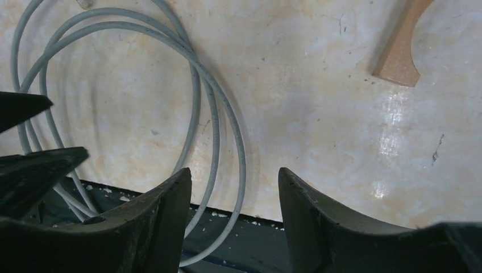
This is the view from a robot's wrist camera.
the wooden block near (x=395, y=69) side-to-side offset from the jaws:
Right 11 cm.
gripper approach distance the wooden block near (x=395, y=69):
6 cm.
